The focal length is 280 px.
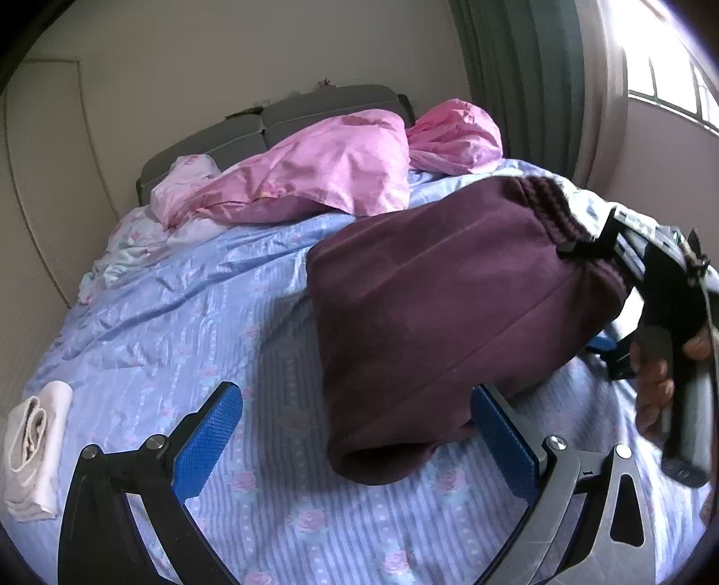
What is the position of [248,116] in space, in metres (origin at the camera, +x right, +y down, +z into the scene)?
(-0.680, -1.205, 1.354)

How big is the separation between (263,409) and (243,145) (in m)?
1.661

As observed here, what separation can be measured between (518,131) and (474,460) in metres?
1.985

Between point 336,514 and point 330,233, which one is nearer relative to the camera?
point 336,514

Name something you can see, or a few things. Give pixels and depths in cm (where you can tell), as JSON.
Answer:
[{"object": "green curtain", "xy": [517, 77]}, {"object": "pink duvet", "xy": [324, 176], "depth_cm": 44.7}, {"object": "grey headboard", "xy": [279, 117], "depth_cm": 138.5}, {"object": "folded white garment", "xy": [36, 446]}, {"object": "maroon pants", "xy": [450, 306]}, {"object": "blue flowered bedsheet", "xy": [202, 315], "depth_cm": 34.7}]

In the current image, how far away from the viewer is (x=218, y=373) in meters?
0.267

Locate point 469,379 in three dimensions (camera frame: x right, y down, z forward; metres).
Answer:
(0.062, 0.040, 0.139)

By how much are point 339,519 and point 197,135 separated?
199.2 centimetres

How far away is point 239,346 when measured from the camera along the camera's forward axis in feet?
0.955

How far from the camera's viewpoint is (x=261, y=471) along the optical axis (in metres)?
0.184

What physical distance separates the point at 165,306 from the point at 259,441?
0.323 m

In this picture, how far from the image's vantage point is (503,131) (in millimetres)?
1453

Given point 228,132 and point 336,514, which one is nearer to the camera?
point 336,514

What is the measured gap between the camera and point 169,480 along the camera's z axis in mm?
49

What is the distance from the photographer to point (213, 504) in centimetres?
16.2

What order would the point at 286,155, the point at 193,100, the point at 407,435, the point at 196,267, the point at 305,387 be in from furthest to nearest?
1. the point at 193,100
2. the point at 286,155
3. the point at 196,267
4. the point at 305,387
5. the point at 407,435

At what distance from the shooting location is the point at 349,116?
596mm

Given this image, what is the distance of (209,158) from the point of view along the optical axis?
3.071ft
